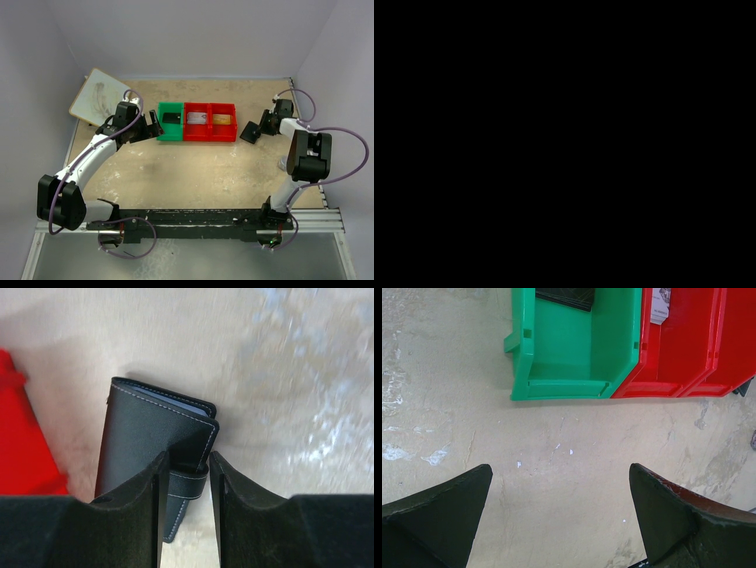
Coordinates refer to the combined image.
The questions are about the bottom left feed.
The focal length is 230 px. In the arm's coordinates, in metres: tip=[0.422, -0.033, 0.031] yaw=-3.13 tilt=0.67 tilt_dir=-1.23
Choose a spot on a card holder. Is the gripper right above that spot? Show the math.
Card holder: at (140, 433)
Where the gripper would land: (188, 455)
Error right in the image ≈ -0.032 m
Error up in the image ≈ 0.013 m
Image right, in the arm's axes = (cos(yaw), sin(yaw)) = (cos(-3.13), sin(-3.13)) = (-1.000, -0.012)
Image up, in the arm's axes = (-sin(yaw), cos(yaw)) = (0.012, -1.000)
Move = error right * image right + error up * image up = -0.032 * (-1.000, -0.012) + 0.013 * (0.012, -1.000) = (0.032, -0.013) m
New position = tip + move = (0.422, -0.033) + (0.032, -0.013) = (0.454, -0.046) m
Length of the move = sqrt(0.032^2 + (-0.013)^2) = 0.035 m
Lined up (within 0.02 m)? 0.035 >= 0.02, so no
